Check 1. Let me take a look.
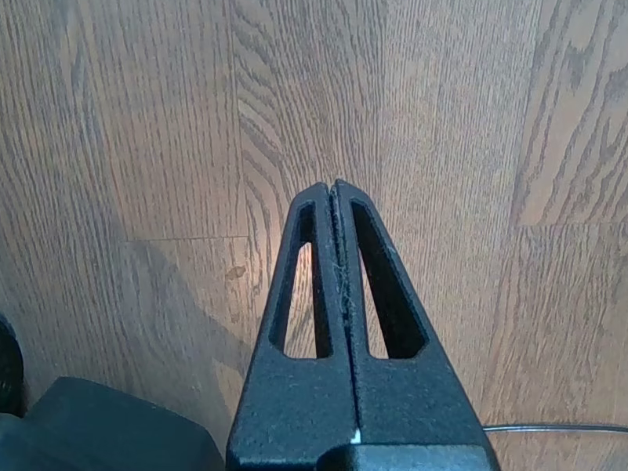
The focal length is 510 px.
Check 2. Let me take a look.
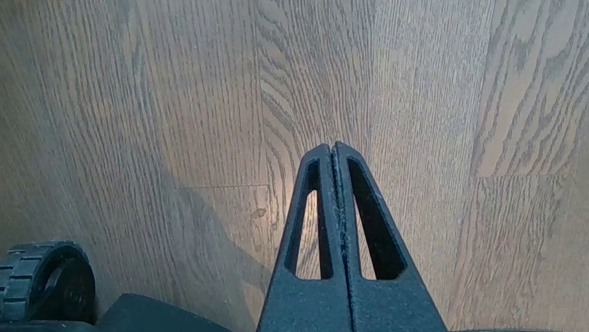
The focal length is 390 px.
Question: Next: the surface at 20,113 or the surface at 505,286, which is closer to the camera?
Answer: The surface at 20,113.

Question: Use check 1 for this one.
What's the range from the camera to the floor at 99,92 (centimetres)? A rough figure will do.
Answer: 42 cm.

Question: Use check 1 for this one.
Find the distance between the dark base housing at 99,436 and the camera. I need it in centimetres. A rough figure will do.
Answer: 46 cm.

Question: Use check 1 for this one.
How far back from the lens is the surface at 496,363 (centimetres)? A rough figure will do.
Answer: 55 cm.

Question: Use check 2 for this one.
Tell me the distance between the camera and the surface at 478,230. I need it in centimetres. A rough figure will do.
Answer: 50 cm.

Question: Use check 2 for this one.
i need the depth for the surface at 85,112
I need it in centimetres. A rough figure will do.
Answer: 45 cm.

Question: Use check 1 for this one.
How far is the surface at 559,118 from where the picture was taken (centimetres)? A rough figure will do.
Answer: 44 cm.

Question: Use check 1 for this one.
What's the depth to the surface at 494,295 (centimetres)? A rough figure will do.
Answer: 51 cm.

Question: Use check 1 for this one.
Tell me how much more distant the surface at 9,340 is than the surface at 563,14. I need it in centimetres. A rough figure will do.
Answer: 9 cm.

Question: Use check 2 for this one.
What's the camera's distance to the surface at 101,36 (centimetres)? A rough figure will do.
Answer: 42 cm.

